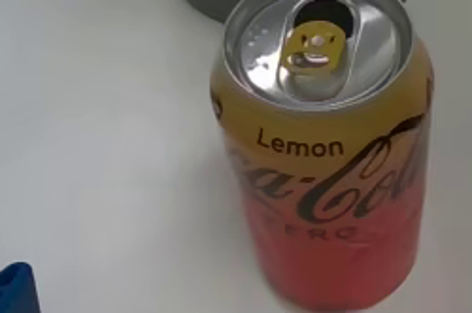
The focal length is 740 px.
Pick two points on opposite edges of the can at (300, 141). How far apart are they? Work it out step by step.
Actual size ≈ 5.8 cm
Endpoints: (225, 141), (427, 141)
Size in the image = 427 - 225 = 202 px
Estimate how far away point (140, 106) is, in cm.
35.3
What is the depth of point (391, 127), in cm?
19.8
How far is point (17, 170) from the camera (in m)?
0.333
